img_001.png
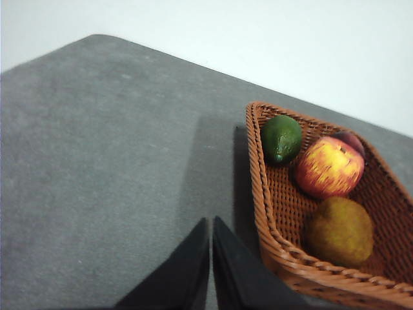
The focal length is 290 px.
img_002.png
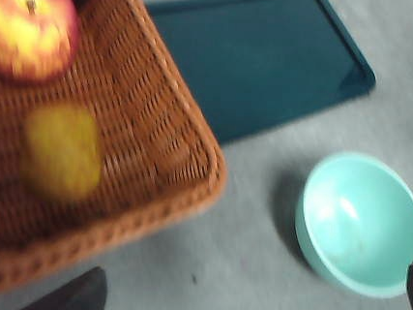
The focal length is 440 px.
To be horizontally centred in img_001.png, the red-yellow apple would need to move left.
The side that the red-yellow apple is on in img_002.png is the left.
